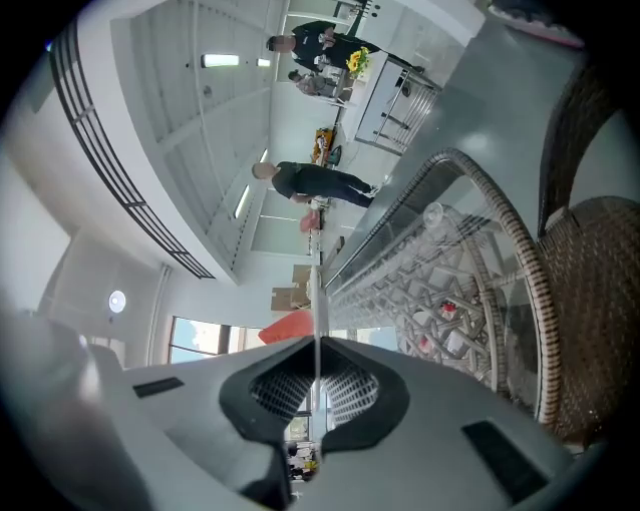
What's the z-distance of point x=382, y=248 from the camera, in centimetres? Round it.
28

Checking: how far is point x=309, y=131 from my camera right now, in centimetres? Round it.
465

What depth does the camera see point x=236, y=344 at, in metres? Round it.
3.39

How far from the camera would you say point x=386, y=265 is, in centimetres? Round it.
26

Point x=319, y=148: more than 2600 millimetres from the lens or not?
yes

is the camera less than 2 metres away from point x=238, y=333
no

